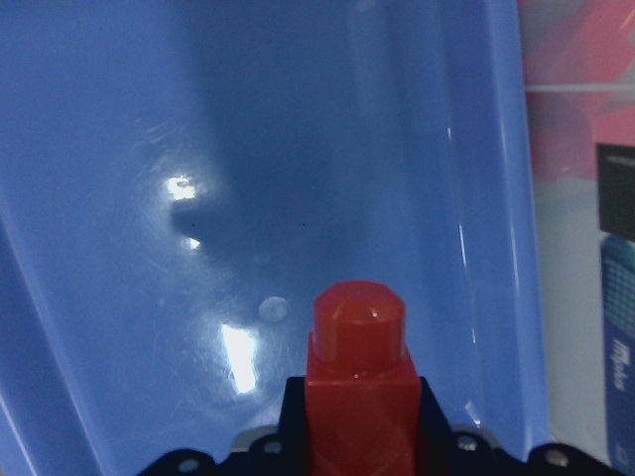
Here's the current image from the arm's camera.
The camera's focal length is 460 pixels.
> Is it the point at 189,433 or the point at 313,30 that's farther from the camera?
When the point at 189,433 and the point at 313,30 are compared by camera distance, the farther is the point at 189,433.
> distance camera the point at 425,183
The image puts the point at 425,183 at a depth of 9.5 in.
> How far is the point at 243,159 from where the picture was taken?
In camera coordinates, the point at 243,159 has a depth of 8.7 in.
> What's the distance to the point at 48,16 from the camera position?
Looking through the camera, the point at 48,16 is about 7.6 in away.
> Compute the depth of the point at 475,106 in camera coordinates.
The point at 475,106 is at a depth of 8.8 in.
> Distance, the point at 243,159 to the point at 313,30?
From the point at 243,159 to the point at 313,30 it is 2.7 in.
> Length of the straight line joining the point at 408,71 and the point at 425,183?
The vector from the point at 408,71 to the point at 425,183 has a length of 2.2 in.
